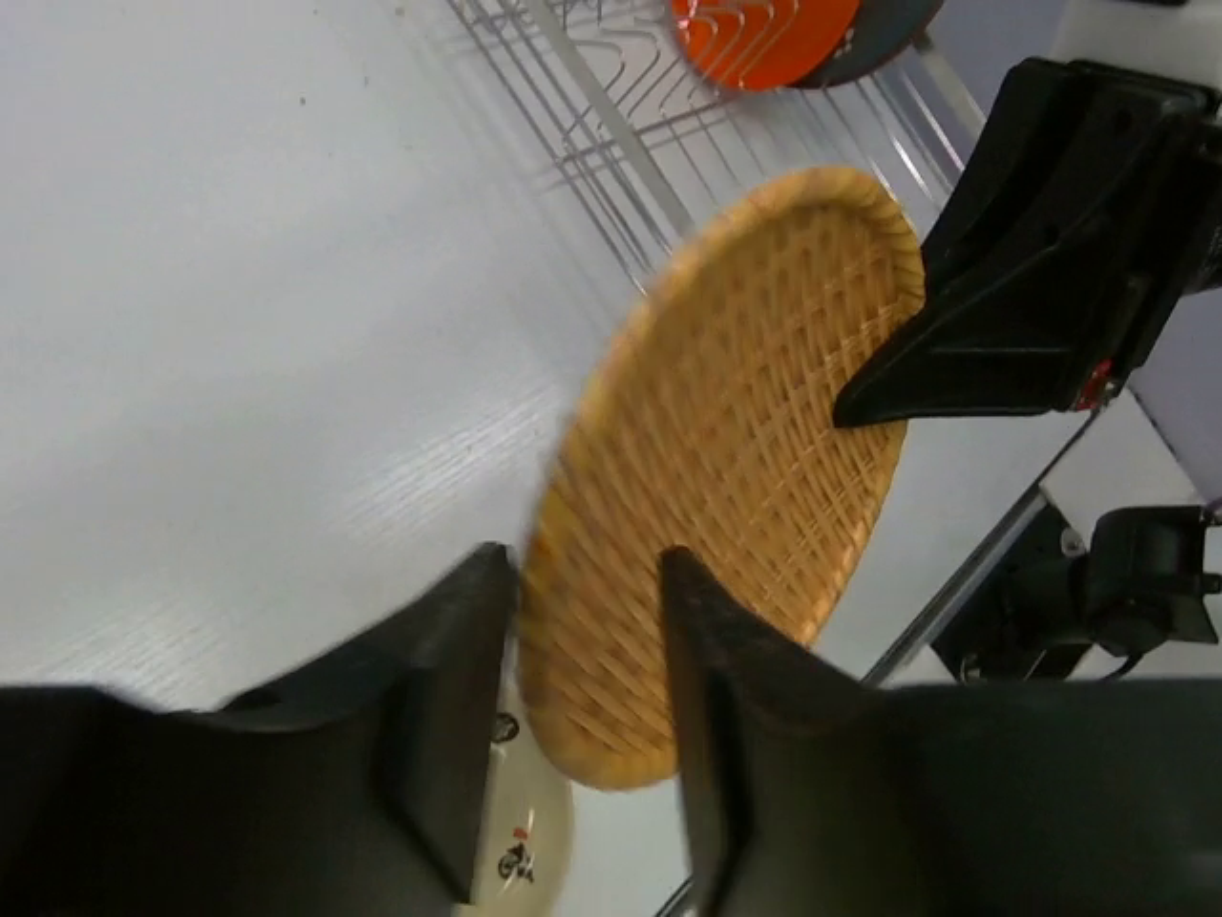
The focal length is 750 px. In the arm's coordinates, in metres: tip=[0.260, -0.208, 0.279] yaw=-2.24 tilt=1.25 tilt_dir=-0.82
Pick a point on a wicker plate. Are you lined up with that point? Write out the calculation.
Wicker plate: pixel (701, 444)
Going straight down, the gripper lands at: (582, 553)
Error right in the picture ≈ 0.037 m
Error up in the picture ≈ 0.034 m
Picture right, in the arm's axes = (cos(yaw), sin(yaw)) = (cos(-2.24), sin(-2.24)) = (-0.620, -0.784)
Picture up, in the arm's axes = (-sin(yaw), cos(yaw)) = (0.784, -0.620)
Move = error right × picture right + error up × picture up = 0.037 × (-0.620, -0.784) + 0.034 × (0.784, -0.620) = (0.004, -0.050) m
New position = tip + move = (0.260, -0.208) + (0.004, -0.050) = (0.264, -0.258) m
Length of the move = √(0.004² + (-0.050)²) = 0.050 m
Lined up (within 0.02 m)? 0.050 ≥ 0.02, so no
